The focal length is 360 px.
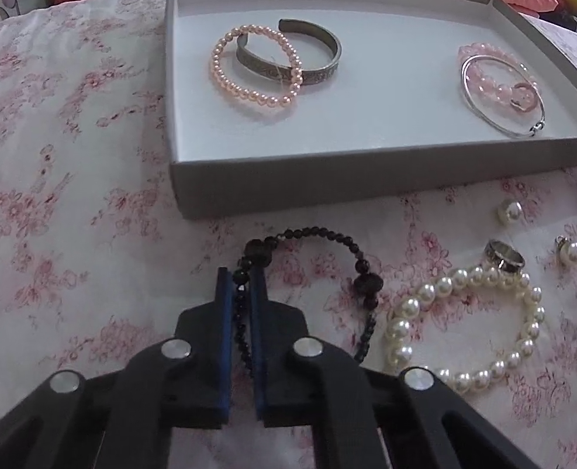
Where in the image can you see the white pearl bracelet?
(464, 330)

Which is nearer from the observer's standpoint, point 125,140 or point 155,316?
point 155,316

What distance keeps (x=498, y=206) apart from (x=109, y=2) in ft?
1.09

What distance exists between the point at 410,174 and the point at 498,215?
0.06m

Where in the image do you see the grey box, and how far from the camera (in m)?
(300, 190), 0.137 m

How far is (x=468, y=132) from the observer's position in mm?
190

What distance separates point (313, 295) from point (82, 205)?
104 millimetres

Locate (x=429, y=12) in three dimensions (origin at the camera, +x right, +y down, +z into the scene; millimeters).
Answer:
(141, -199, 271)

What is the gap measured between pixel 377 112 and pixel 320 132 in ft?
0.13

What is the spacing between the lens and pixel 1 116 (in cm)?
15.8

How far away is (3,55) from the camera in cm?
19.1

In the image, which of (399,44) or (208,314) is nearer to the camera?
(208,314)

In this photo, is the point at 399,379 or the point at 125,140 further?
the point at 125,140

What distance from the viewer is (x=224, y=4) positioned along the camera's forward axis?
229mm

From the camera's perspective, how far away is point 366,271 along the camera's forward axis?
0.449ft

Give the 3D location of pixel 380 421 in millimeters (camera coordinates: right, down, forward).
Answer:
(21, 41, 69)

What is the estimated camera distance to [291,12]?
0.23 meters

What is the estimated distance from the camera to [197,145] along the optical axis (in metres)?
0.16

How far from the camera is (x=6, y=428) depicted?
43 mm

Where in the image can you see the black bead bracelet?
(315, 278)
